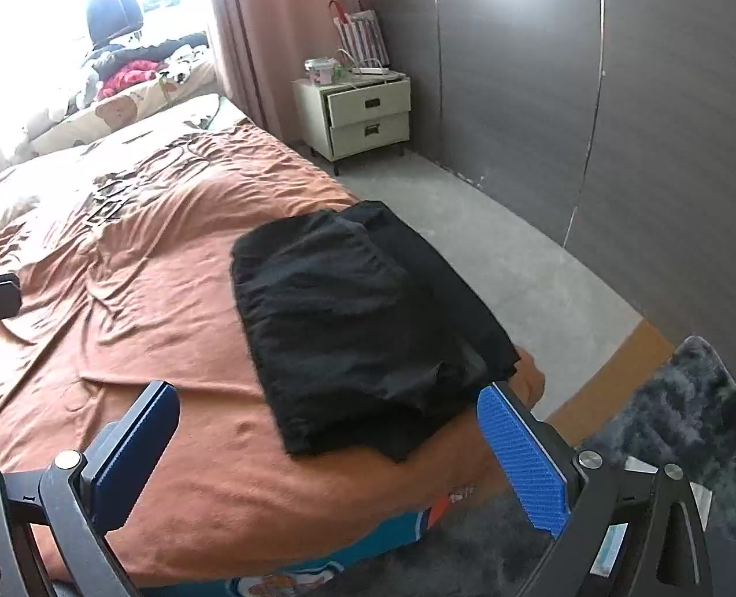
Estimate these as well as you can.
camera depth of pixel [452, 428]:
25.6 centimetres.
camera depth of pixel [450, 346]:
27.8 centimetres.
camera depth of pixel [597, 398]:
66.8 centimetres.
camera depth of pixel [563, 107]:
86.4 centimetres.
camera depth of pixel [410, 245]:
37.1 centimetres.
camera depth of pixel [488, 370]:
26.7 centimetres.
